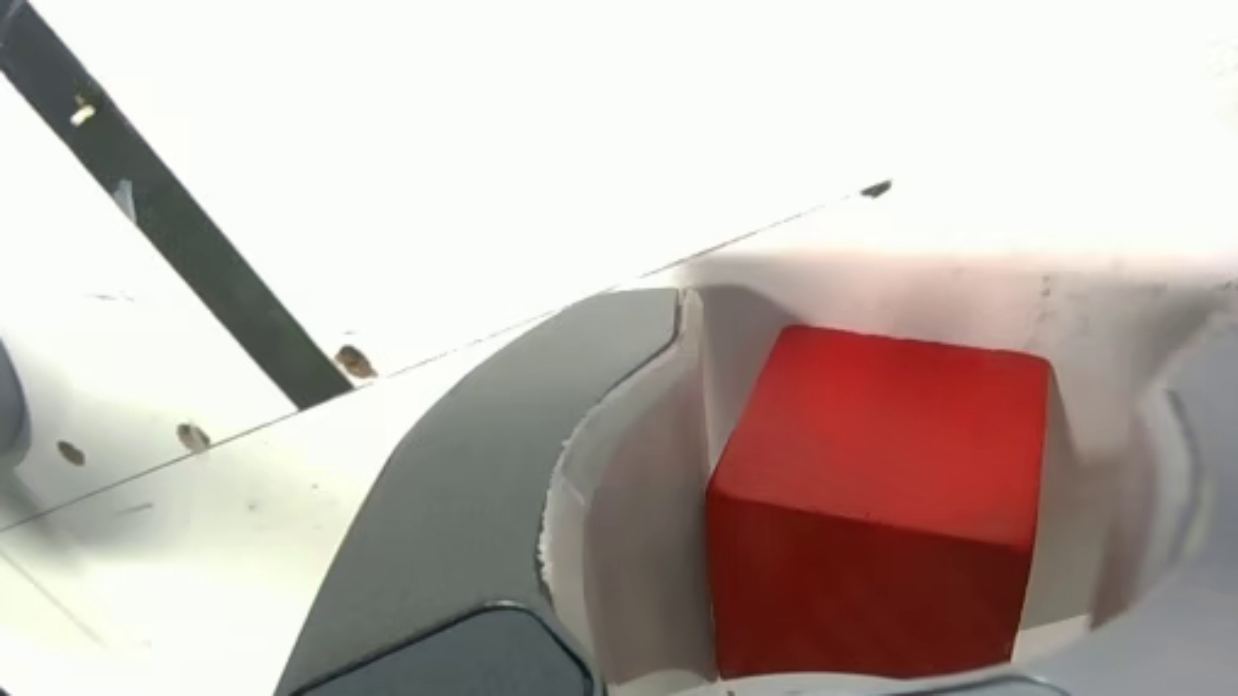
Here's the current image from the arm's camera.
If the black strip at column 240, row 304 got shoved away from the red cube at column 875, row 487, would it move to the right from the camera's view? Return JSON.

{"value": "no"}

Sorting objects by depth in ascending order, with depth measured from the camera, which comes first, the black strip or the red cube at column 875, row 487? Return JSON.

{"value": "the red cube"}

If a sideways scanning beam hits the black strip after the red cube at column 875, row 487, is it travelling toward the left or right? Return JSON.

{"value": "left"}

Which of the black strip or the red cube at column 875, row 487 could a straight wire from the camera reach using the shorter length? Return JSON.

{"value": "the red cube"}

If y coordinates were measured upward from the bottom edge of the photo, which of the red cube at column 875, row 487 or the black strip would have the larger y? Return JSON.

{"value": "the black strip"}

